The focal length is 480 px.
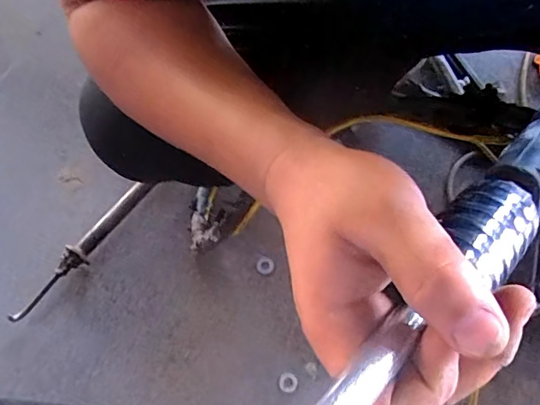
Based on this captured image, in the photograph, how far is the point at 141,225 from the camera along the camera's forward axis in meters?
0.685

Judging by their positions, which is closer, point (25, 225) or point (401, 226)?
point (401, 226)

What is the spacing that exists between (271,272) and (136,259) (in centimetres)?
19.0

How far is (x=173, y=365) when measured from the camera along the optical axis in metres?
0.611

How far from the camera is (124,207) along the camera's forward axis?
0.668m

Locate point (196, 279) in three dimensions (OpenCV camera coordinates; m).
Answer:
(-0.102, 0.106, 0.655)

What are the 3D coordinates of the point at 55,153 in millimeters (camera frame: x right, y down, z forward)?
(-327, -75, 726)

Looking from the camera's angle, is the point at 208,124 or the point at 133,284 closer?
the point at 208,124

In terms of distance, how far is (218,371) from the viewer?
0.614 meters

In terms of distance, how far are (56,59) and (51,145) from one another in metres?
0.166

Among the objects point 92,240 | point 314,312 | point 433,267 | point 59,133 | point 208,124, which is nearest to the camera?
point 433,267

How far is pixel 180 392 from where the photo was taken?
23.64 inches

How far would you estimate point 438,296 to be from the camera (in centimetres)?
16.7

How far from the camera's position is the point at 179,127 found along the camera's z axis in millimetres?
296

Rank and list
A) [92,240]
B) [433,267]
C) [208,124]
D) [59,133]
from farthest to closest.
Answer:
[59,133]
[92,240]
[208,124]
[433,267]

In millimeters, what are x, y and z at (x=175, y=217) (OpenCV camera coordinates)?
(-135, 21, 683)

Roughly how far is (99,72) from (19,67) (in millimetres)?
566

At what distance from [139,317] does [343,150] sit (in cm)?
49.6

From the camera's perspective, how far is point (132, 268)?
663 millimetres

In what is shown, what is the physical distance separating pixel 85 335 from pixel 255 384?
0.757 ft

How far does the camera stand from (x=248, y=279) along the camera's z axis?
0.659 metres

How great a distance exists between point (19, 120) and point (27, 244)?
0.209m

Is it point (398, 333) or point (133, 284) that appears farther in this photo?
point (133, 284)
